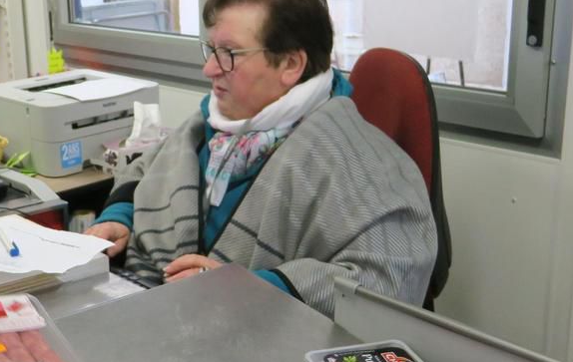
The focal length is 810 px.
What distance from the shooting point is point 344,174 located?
1.60m

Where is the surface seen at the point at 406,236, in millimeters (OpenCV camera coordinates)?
(218, 103, 1561)

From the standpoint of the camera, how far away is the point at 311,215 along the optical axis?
5.25ft

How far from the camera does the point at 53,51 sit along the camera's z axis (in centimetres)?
317

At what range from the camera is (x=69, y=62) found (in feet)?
11.1

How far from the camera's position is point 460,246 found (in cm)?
223

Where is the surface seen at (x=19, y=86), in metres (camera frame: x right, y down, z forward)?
(-0.85, -0.30, 2.48)

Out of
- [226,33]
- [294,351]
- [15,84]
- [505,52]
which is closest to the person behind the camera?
[294,351]

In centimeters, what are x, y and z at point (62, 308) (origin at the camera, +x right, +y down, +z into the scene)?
(-35, 20, 122)

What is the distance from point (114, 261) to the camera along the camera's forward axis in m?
1.85

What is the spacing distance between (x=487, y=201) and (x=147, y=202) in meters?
0.88

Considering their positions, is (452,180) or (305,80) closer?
(305,80)

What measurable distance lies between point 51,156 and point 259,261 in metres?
0.93

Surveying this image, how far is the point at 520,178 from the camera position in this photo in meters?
2.07

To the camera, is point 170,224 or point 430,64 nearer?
point 170,224

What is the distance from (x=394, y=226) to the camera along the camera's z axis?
156 cm

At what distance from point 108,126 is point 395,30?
34.5 inches

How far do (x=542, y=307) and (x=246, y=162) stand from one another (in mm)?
878

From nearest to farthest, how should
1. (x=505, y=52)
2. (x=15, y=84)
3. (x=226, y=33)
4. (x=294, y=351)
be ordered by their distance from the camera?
1. (x=294, y=351)
2. (x=226, y=33)
3. (x=505, y=52)
4. (x=15, y=84)

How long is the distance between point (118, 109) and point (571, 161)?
1251mm

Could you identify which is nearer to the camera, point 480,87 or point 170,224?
point 170,224

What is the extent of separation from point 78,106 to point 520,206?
4.00 feet

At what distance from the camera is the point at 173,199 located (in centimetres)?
176
